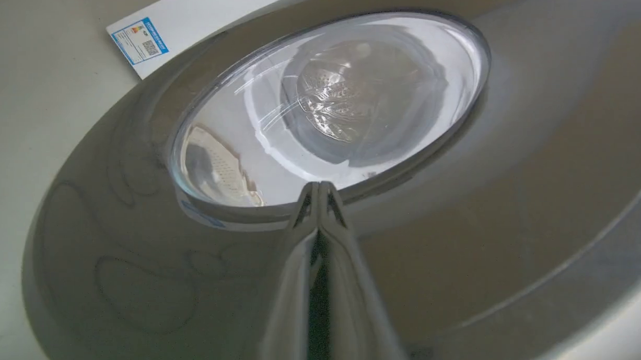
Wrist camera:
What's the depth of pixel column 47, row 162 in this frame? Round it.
Roughly 41 cm

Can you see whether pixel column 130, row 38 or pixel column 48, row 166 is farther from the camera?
Pixel column 130, row 38

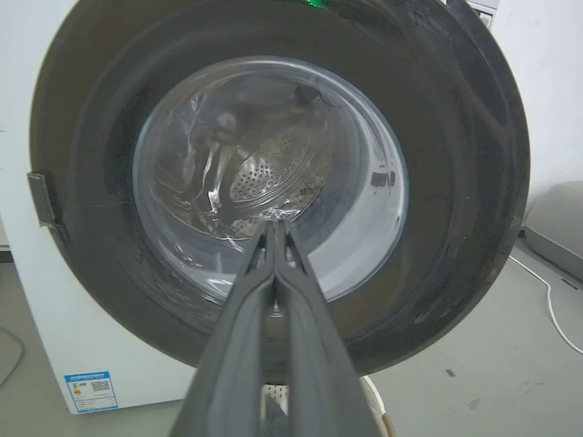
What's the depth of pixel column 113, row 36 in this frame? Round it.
Roughly 26 cm

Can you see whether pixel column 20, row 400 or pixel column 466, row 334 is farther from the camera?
Pixel column 466, row 334

